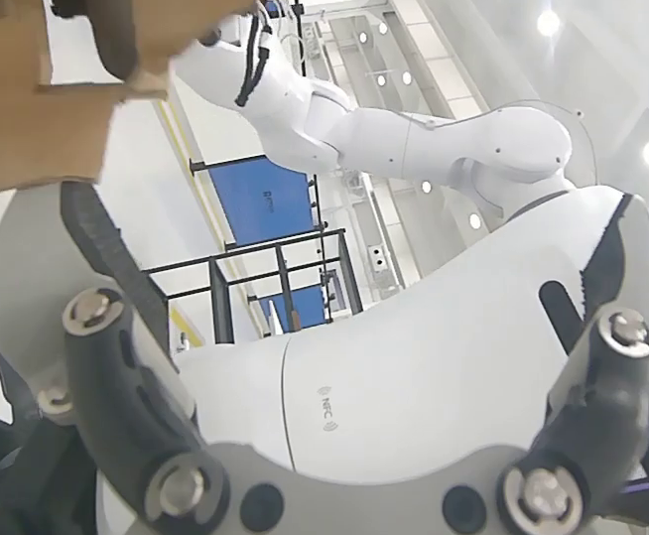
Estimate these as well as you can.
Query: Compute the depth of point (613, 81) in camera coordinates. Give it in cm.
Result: 422.4
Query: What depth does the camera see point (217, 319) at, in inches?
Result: 101.5
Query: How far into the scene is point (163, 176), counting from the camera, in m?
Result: 3.439
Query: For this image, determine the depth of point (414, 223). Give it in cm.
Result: 573.7
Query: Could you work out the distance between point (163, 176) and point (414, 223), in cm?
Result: 321.4
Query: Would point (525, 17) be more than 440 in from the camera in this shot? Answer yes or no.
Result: no
